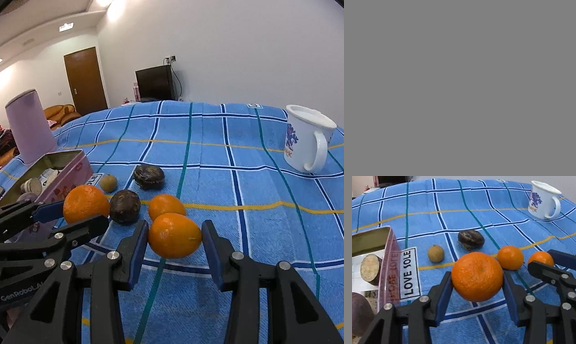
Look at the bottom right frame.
**Question:** Quick check: width of the large orange at x=478, y=276? A rough figure will do.
**Answer:** 44 millimetres.

